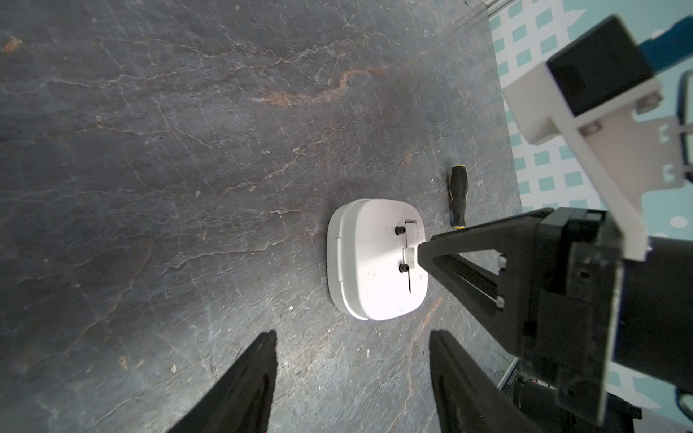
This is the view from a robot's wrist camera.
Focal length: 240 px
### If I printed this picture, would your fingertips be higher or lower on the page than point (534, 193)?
lower

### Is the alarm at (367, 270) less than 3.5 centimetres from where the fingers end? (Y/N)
N

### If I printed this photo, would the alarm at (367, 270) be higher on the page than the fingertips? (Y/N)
Y

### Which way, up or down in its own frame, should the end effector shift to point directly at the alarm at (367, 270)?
down

